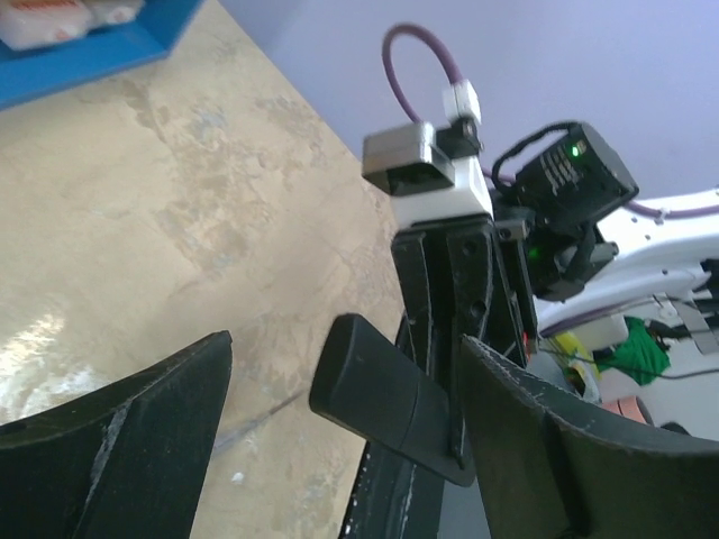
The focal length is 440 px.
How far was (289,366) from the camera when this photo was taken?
1.373 ft

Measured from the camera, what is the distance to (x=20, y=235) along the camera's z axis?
0.30 meters

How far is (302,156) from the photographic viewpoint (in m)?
0.60

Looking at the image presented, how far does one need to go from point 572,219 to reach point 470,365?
8.37 inches

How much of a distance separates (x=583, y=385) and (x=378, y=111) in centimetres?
67.8

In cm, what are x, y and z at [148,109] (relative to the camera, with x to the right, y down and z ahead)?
(-22.0, -16.5, 43.9)

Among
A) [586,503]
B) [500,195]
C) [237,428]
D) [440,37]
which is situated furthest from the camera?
[440,37]

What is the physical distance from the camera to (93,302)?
1.031ft

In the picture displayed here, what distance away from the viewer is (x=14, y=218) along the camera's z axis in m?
0.30

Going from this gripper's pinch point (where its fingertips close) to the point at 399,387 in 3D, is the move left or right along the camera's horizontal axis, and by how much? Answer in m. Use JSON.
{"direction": "right", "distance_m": 0.022}

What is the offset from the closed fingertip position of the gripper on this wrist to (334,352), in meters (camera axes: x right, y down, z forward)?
(-0.003, 0.004, 0.009)

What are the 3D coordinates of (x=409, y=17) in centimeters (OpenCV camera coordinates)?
(6.1, -36.4, 61.9)

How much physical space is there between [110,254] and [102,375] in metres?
0.10

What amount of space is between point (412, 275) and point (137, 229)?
25.2 centimetres

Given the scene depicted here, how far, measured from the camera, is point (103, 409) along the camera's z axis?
0.275 ft

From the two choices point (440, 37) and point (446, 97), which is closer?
point (446, 97)

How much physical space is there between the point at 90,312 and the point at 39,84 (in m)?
0.20

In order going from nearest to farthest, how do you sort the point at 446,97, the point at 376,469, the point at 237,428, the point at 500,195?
the point at 446,97 → the point at 500,195 → the point at 237,428 → the point at 376,469

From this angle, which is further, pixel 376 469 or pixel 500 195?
pixel 376 469

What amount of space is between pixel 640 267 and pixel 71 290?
0.50 m

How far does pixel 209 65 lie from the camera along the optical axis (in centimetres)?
54.9

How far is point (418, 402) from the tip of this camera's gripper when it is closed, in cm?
6.4

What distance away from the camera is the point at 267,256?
0.47 metres

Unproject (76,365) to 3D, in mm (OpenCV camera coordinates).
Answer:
(-193, 61, 288)

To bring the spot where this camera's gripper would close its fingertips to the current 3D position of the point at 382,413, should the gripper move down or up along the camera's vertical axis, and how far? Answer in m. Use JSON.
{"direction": "down", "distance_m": 0.031}

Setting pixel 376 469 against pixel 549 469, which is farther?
pixel 376 469

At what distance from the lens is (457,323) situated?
0.24 metres
